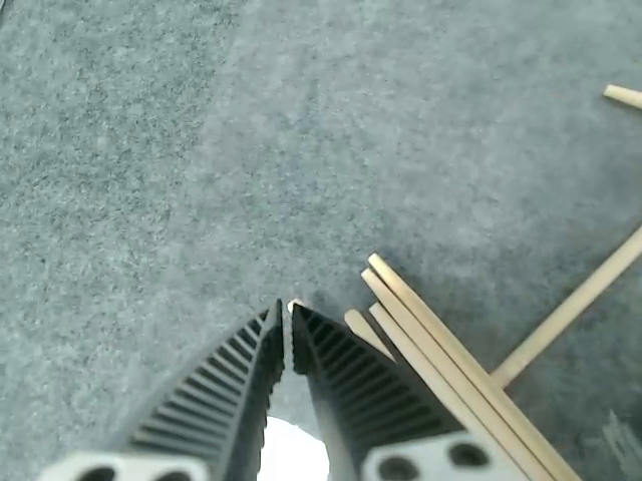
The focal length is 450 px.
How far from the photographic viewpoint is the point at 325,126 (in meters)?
0.168

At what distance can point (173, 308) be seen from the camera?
0.169 meters

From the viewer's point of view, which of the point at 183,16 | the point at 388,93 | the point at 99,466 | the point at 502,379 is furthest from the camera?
the point at 183,16

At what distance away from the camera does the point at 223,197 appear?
0.563ft

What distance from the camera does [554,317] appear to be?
0.140 meters

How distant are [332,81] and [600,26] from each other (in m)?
0.093

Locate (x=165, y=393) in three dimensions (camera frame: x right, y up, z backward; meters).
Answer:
(-0.031, -0.031, -0.093)

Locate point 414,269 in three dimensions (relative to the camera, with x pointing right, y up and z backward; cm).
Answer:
(3.3, -1.0, -15.3)

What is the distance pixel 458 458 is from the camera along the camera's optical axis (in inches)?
2.86

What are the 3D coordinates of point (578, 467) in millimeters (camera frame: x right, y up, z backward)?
(77, -67, -133)

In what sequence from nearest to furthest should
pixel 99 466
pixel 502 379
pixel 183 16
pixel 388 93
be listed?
pixel 99 466
pixel 502 379
pixel 388 93
pixel 183 16

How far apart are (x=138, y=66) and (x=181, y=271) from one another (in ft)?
0.291

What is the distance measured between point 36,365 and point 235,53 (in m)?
0.145

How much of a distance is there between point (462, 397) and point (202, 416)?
0.252 ft

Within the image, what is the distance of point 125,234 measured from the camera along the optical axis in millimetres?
178

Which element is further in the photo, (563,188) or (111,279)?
(111,279)

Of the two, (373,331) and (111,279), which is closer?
(373,331)

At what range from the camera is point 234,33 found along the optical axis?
0.182 metres

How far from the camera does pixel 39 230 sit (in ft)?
0.611

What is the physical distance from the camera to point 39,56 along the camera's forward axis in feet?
0.659

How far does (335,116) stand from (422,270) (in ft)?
0.211

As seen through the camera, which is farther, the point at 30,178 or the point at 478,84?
the point at 30,178

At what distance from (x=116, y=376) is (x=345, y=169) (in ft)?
0.373
